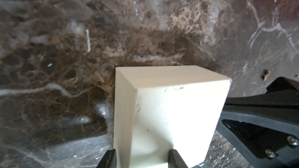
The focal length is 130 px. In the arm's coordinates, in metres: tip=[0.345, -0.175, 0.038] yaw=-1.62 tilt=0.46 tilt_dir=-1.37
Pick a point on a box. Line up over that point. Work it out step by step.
Box: at (168, 111)
Going straight down, the gripper lands at: (140, 157)
Error right in the image ≈ 0.013 m
Error up in the image ≈ 0.039 m
Image right, in the arm's axes = (cos(yaw), sin(yaw)) = (cos(-1.62), sin(-1.62)) = (-0.049, -0.999)
Image up, in the arm's axes = (-sin(yaw), cos(yaw)) = (0.999, -0.049)
Move = error right × image right + error up × image up = 0.013 × (-0.049, -0.999) + 0.039 × (0.999, -0.049) = (0.038, -0.015) m
Target = tip + move = (0.345, -0.175) + (0.038, -0.015) = (0.383, -0.190) m
Length of the move = √(0.038² + (-0.015)²) = 0.041 m
Lined up before the move (within 0.02 m)? 0.041 ≥ 0.02, so no
